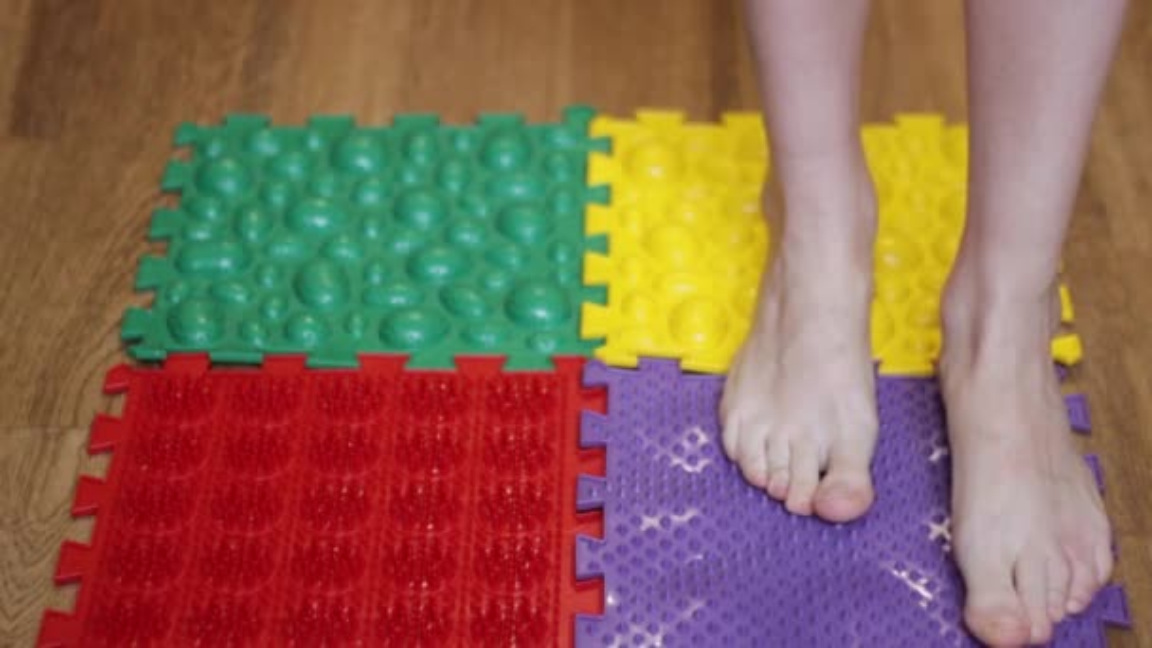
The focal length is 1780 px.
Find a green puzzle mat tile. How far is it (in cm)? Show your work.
Pixel: (372, 243)
Opposite edges: (141, 262), (599, 243)
Apparent size = sqrt((599 - 141)^2 + (262 - 243)^2) = 458 px
Real size: about 25.5 cm
Distance from the camera = focal length * real size / apparent size = 1780 * 25.5 / 458 = 99.1 cm
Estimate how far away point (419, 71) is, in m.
1.098
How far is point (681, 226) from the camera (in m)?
0.988
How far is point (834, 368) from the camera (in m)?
0.866
